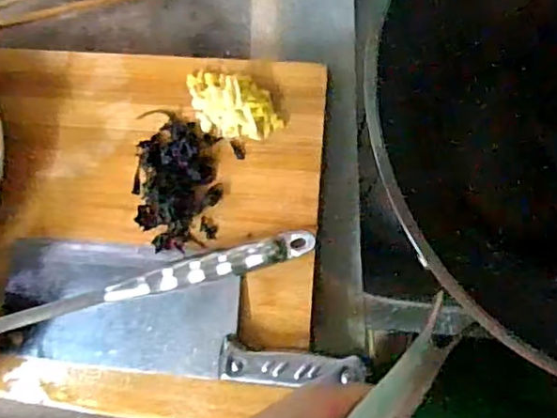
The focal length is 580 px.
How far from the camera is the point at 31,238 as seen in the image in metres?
0.490

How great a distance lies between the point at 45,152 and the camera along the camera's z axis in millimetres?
483

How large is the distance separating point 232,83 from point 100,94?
11.6 cm

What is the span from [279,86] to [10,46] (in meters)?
0.220

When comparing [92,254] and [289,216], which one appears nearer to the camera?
[289,216]

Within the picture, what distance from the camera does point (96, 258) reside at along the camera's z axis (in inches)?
18.93

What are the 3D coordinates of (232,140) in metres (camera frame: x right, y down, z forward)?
(-0.033, -0.052, 0.439)

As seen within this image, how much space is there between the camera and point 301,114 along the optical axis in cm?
42.2

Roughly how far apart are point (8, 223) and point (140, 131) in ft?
0.409

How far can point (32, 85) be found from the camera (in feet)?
1.548

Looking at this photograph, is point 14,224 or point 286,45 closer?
point 286,45

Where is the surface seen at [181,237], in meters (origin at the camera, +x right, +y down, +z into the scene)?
(-0.071, 0.020, 0.456)

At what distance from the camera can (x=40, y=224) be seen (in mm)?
489

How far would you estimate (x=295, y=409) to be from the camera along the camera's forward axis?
28.0 centimetres

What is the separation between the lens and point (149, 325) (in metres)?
0.461

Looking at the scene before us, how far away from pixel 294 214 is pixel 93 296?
0.167 meters

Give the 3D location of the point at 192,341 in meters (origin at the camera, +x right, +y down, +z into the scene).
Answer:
(-0.061, 0.095, 0.448)

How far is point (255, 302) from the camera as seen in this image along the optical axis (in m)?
0.442

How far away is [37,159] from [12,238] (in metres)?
0.064

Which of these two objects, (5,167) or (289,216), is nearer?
(289,216)

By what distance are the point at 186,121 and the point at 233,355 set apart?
175mm
